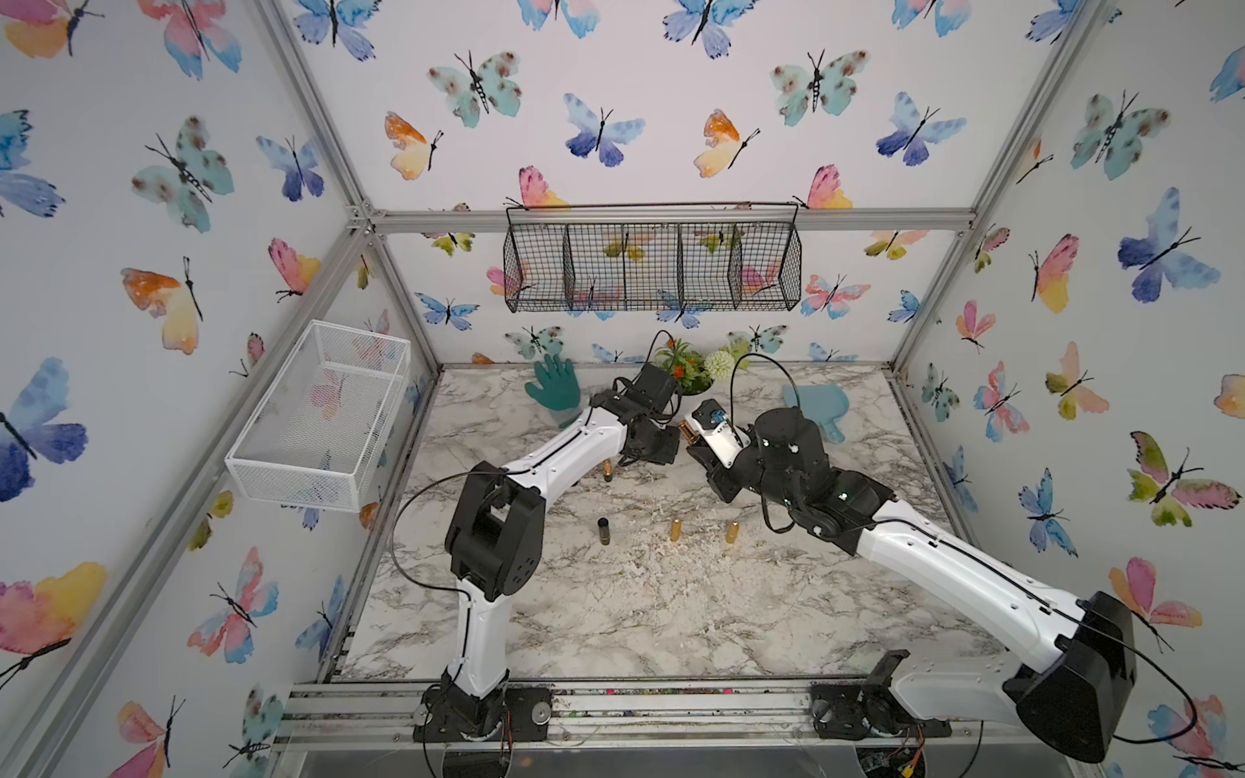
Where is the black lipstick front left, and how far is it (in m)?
(605, 534), 0.907 m
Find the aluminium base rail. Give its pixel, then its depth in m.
(690, 711), 0.767 m
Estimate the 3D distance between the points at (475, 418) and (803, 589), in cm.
79.1
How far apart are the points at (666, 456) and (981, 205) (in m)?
0.768
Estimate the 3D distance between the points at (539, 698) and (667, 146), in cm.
95.4
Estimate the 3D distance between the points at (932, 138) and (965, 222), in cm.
18.6
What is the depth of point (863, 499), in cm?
53.6
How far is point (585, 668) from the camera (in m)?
0.801
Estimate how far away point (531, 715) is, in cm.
74.9
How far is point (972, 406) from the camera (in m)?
0.995
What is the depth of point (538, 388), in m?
1.187
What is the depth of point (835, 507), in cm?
53.1
